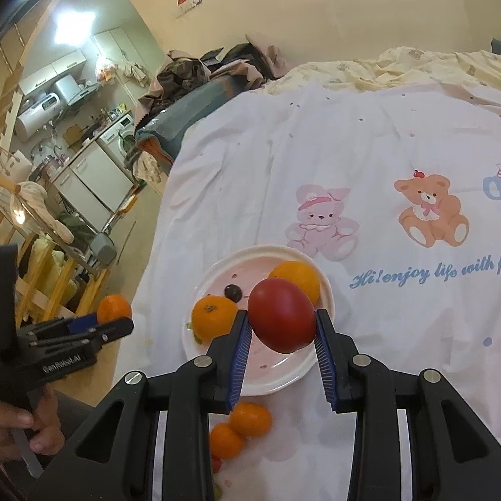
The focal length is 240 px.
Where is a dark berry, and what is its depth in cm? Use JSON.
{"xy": [232, 291], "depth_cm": 31.4}
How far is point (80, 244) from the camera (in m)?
1.628
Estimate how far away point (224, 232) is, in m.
0.393
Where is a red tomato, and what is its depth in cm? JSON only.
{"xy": [282, 313], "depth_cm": 10.5}
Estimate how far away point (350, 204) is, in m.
0.340
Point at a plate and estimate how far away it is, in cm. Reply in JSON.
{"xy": [271, 371], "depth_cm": 24.6}
